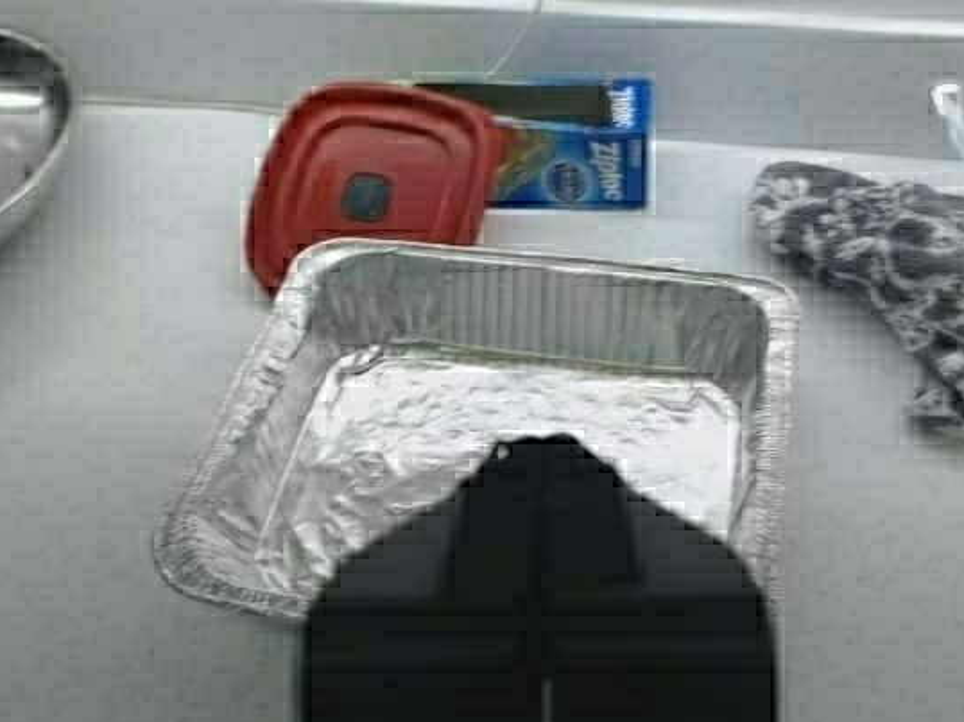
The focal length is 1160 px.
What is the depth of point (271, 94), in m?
0.776
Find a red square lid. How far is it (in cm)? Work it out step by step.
Location: (368, 160)
Edge pixels: (253, 200), (498, 139)
Apparent span = sqrt((498 - 253)**2 + (200 - 139)**2) = 252 px
Actual span ~ 14.9 cm
Depth = focal length * actual span / apparent span = 1160 * 14.9 / 252 = 68.6 cm
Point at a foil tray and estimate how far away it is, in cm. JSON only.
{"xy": [400, 359], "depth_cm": 62.7}
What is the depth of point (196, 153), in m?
0.758
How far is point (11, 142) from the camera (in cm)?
75.5
